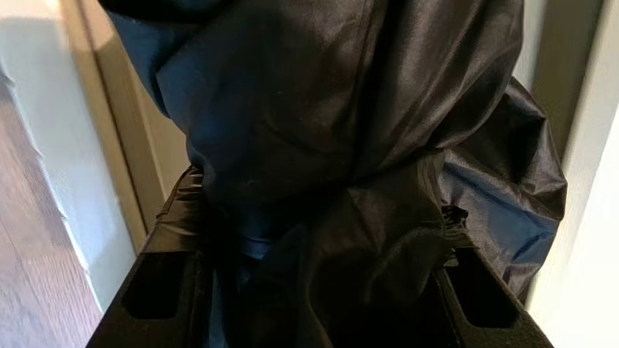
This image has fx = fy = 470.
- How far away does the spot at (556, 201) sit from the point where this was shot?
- The depth is 14.2 cm.
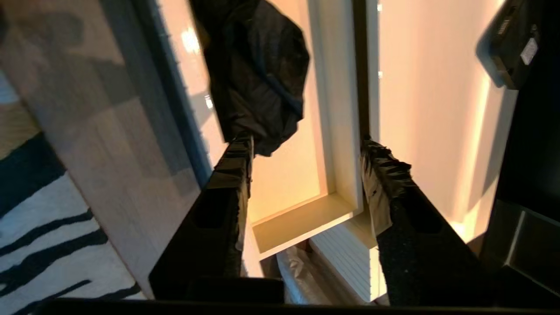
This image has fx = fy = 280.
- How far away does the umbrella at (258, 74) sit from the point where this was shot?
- The depth is 29.3 cm.
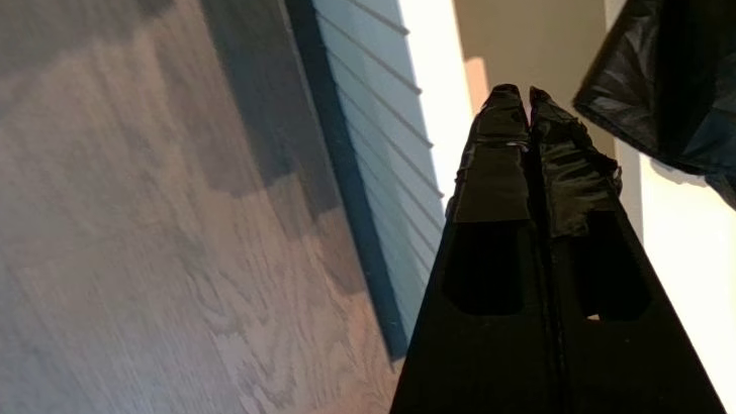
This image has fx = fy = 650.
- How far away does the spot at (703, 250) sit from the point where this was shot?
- The depth is 29.6 cm.
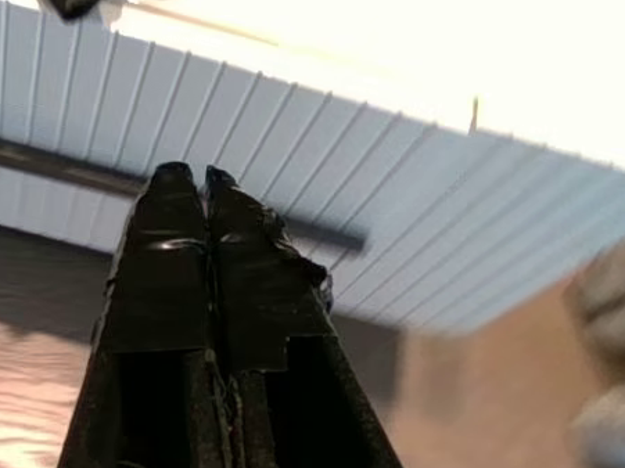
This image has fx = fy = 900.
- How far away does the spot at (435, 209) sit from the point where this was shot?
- The depth is 62.5 cm.
